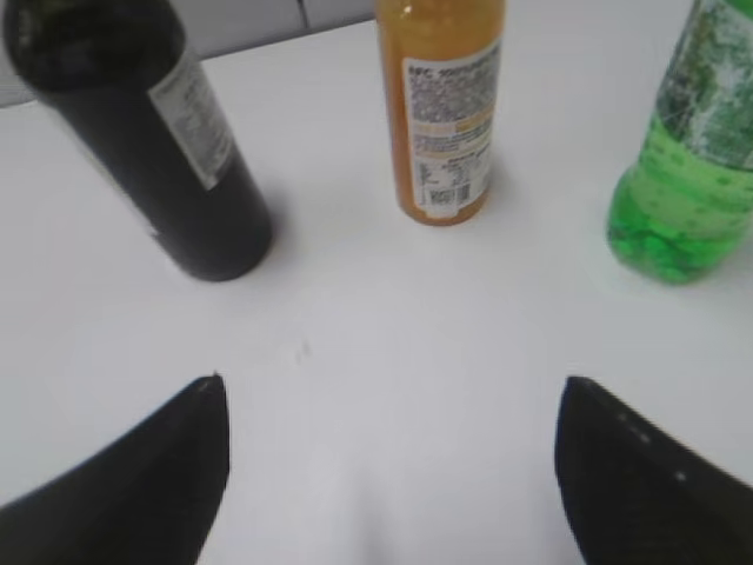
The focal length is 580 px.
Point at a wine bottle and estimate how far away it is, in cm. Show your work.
Position in the image: (142, 141)
Endpoints: (95, 163), (204, 72)
Apparent size = sqrt((204 - 95)^2 + (163 - 72)^2) = 142 px
Physical size ≈ 5.1 cm
Depth = focal length * physical size / apparent size = 580 * 5.1 / 142 = 20.8 cm
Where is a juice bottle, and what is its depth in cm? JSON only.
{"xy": [446, 106], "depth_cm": 22.8}
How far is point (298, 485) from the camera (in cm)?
26.1
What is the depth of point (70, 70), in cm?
17.5
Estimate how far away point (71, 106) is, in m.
0.184
